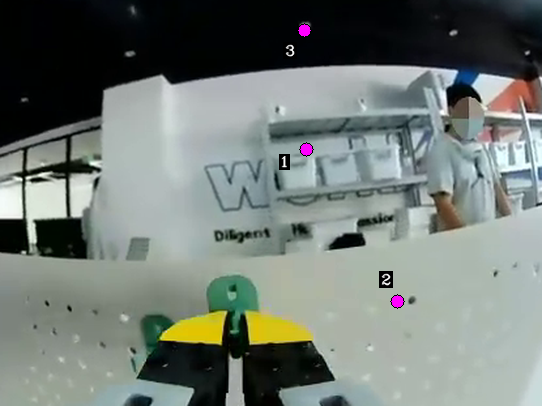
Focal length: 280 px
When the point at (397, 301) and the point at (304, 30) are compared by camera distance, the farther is the point at (304, 30).
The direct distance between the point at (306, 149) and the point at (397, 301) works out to 2.53 m.
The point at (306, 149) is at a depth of 2.60 m.
